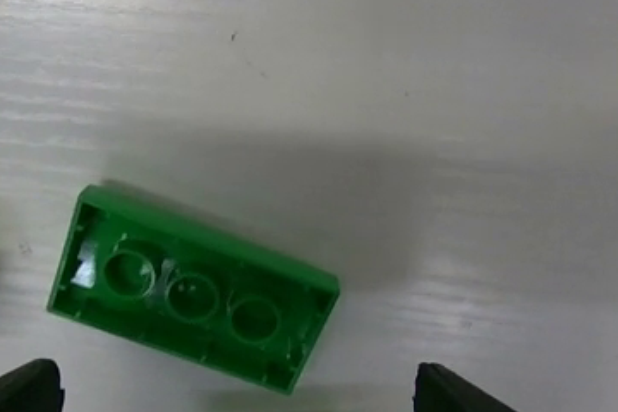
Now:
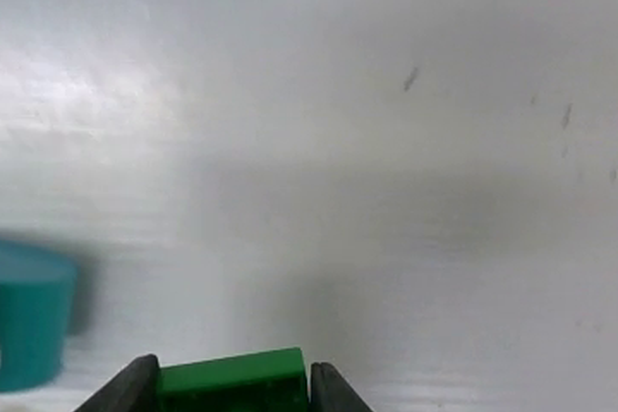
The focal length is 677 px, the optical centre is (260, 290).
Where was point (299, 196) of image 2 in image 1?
out of view
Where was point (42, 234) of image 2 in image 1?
out of view
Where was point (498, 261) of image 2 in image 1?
out of view
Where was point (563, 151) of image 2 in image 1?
out of view
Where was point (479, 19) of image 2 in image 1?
out of view
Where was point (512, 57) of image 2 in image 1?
out of view
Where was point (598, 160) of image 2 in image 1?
out of view
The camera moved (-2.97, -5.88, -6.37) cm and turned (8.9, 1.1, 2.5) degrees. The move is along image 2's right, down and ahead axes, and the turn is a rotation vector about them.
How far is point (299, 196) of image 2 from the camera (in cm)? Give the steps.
Same point in image 1: out of view, so can't triangulate
Depth by eye ≈ 20.0 cm
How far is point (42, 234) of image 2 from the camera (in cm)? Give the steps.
Same point in image 1: out of view, so can't triangulate
Depth by eye ≈ 20.3 cm
